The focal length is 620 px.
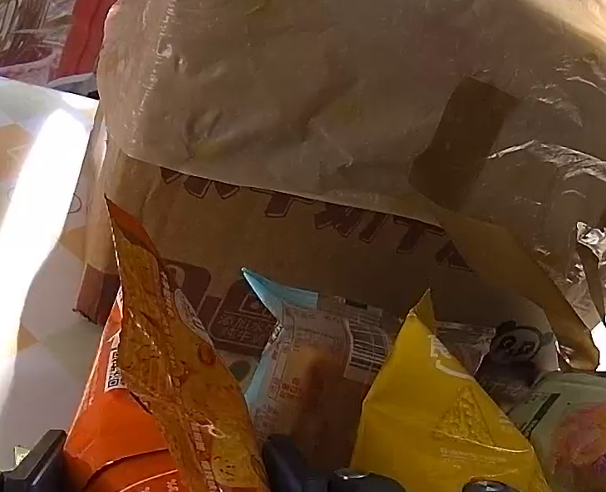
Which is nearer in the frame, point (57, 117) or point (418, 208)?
point (418, 208)

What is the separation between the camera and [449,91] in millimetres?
226

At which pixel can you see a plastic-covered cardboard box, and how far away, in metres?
(383, 70), 0.217 metres

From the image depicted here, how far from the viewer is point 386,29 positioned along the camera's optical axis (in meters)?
0.21

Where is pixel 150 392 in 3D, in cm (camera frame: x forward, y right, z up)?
(12.0, -3.0, -3.0)

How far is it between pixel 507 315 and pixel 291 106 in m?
0.17

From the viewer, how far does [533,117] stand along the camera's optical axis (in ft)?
0.79

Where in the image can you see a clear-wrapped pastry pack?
(308, 369)

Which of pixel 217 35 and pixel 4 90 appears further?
pixel 4 90

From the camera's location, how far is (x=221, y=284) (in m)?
0.27

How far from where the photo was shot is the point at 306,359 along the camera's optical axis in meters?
0.22

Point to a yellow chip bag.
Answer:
(441, 435)

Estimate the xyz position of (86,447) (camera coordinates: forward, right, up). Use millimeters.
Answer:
(117, -44, -41)

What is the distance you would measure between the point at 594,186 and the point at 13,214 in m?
0.30

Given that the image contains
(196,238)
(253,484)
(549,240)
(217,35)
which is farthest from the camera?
(549,240)

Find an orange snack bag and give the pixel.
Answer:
(175, 444)

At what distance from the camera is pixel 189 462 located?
11.0 centimetres

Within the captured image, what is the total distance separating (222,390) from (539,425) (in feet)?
0.59

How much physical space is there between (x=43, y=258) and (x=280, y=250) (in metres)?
0.13

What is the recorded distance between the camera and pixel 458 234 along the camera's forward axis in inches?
9.66

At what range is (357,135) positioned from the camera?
23.1 cm
